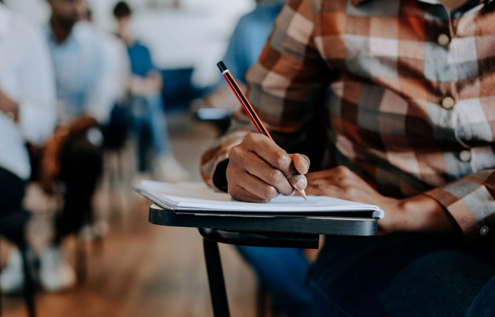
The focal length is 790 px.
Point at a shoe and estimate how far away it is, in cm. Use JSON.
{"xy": [55, 270], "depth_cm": 238.3}
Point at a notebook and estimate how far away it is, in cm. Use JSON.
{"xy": [228, 204], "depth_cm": 83.2}
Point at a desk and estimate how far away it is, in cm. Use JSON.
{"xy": [257, 235], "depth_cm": 86.6}
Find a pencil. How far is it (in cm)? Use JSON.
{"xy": [247, 106], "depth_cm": 91.9}
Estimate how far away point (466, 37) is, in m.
1.079
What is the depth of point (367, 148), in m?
1.160
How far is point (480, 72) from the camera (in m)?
1.083
